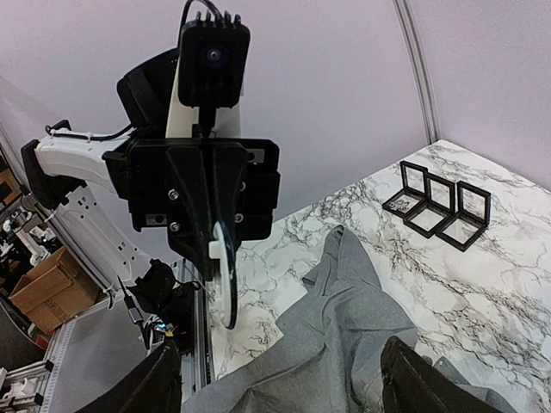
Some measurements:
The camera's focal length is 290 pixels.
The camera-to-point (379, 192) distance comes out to 64 cm.
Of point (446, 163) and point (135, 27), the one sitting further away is point (446, 163).
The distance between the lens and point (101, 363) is 53 cm.
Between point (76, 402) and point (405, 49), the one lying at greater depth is point (405, 49).
